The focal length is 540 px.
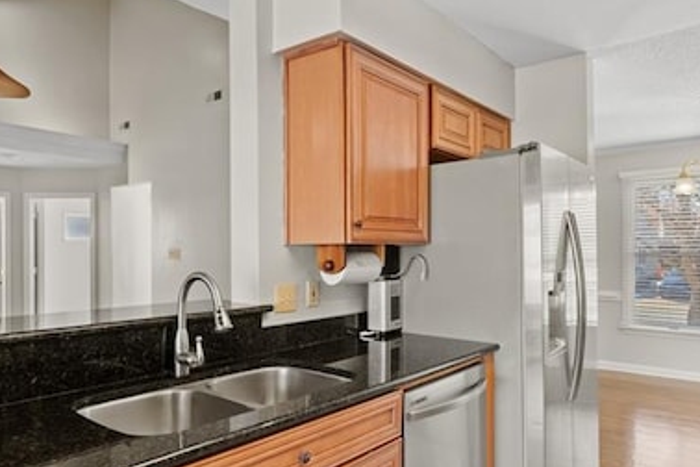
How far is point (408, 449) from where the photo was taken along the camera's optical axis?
183 centimetres

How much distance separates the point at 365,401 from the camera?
164cm

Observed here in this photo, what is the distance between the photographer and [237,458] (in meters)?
1.25

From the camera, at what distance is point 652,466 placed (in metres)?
3.28

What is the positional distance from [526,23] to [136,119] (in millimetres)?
4480

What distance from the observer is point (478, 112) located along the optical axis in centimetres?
305

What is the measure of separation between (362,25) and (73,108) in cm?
521

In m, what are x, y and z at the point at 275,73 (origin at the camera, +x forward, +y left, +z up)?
(2.33, 0.32, 0.67)

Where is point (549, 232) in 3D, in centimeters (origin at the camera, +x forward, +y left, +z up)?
(239, -87, 0)

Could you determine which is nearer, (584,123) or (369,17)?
(369,17)

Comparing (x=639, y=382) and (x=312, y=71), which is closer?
(x=312, y=71)

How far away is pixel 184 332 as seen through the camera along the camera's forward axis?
5.83 ft

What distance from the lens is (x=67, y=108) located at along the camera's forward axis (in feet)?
20.5

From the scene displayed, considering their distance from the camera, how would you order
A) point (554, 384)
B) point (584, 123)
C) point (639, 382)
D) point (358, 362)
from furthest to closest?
point (639, 382) → point (584, 123) → point (554, 384) → point (358, 362)

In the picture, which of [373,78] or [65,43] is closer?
[373,78]

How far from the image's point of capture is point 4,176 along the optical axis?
22.4 feet

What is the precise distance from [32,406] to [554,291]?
2073 mm

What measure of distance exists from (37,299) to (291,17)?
615 cm

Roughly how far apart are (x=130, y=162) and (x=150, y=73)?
1.01 meters

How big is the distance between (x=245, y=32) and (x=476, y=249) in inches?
53.4

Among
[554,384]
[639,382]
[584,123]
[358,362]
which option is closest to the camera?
[358,362]

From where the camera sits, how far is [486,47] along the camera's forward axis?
3.11 metres

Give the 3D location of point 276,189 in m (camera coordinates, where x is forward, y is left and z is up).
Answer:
(2.29, 0.31, 0.18)
